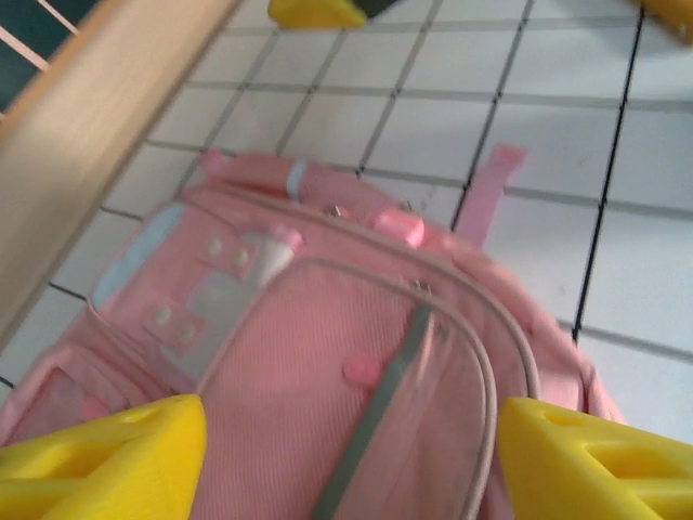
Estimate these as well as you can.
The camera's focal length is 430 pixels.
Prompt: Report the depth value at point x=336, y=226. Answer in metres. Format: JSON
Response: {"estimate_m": 0.278}

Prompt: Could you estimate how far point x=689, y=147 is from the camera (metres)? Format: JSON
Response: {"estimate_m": 0.312}

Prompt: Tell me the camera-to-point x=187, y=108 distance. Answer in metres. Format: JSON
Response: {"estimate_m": 0.534}

